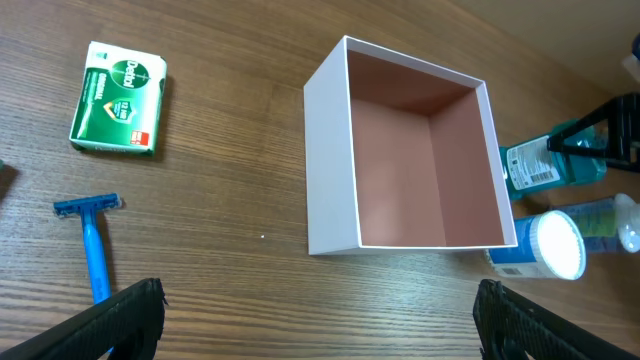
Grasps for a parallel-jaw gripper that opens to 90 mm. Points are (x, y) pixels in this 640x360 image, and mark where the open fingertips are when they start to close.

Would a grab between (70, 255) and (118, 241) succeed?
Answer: Yes

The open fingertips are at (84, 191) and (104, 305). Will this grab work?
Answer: Yes

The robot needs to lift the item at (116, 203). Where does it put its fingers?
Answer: [[68, 251], [120, 240]]

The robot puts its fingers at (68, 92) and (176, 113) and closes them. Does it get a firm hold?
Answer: Yes

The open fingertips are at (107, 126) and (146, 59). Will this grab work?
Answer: No

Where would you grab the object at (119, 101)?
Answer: [[69, 97], [173, 116]]

